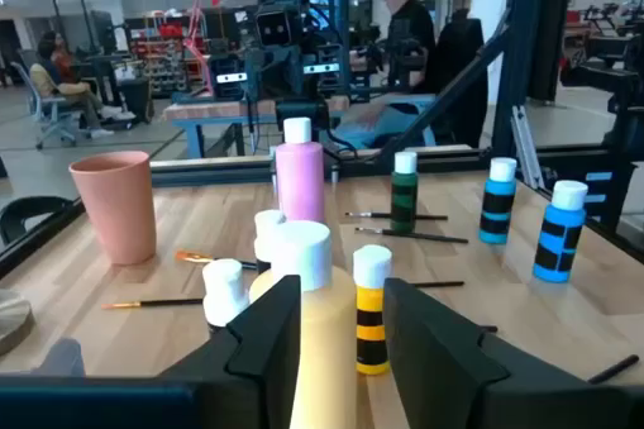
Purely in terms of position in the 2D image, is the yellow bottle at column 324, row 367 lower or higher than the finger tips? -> lower
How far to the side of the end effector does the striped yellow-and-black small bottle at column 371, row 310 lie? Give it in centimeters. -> 3.5 centimeters to the right
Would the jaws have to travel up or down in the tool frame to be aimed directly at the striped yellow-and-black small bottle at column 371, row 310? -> down
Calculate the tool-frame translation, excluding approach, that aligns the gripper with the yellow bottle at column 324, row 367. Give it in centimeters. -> 0.2 centimeters to the left, 6.1 centimeters down
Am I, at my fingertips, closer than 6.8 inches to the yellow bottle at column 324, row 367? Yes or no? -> yes
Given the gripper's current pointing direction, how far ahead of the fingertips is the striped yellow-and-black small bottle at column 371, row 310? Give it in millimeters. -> around 155 millimeters
